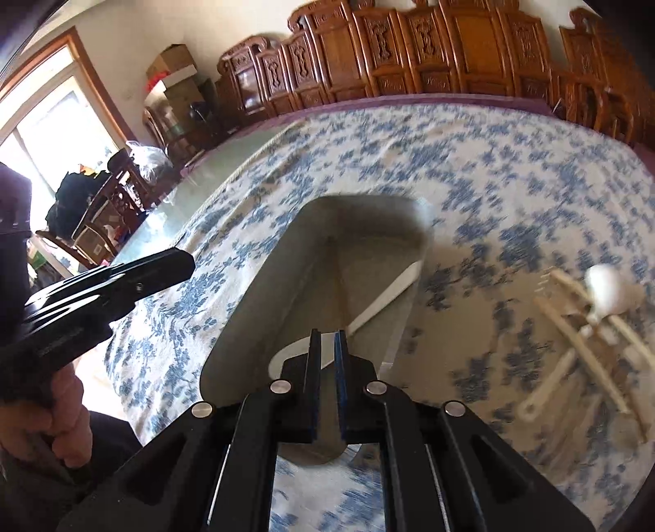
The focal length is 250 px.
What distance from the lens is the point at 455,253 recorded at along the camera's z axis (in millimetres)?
210

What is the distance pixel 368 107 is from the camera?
912 mm

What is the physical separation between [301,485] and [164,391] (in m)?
0.188

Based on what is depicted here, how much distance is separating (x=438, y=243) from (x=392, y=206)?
0.059 meters

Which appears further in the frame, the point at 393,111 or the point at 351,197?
the point at 393,111

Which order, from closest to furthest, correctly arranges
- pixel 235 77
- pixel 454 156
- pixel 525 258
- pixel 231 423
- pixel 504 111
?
pixel 231 423, pixel 525 258, pixel 454 156, pixel 504 111, pixel 235 77

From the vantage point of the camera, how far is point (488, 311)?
167 mm

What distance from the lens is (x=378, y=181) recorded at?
1.044ft

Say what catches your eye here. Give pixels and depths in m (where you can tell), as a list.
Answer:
- white round-bowled spoon (610,290)
- metal tray (266,294): 0.207 m

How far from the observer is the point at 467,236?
0.708ft

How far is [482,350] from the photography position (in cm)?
15.3

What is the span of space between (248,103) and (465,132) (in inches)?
63.98

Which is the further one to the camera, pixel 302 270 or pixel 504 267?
pixel 302 270

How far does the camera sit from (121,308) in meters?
0.095

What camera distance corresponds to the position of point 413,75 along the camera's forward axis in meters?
0.846

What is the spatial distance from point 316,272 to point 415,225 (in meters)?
0.106

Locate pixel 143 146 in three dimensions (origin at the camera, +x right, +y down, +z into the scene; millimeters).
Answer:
(-1430, -1015, 1393)

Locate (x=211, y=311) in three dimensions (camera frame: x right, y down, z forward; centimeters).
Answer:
(-13.4, 4.1, 27.0)
